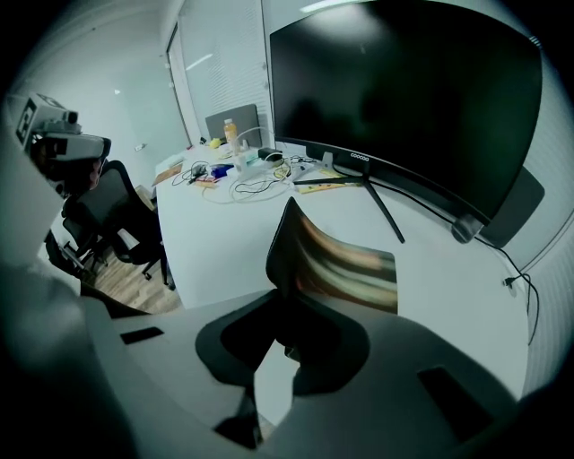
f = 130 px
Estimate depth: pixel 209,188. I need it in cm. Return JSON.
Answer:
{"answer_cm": 44}
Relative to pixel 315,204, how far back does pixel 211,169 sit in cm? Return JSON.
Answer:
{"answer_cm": 16}
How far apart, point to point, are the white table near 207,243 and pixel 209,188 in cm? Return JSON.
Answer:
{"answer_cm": 26}
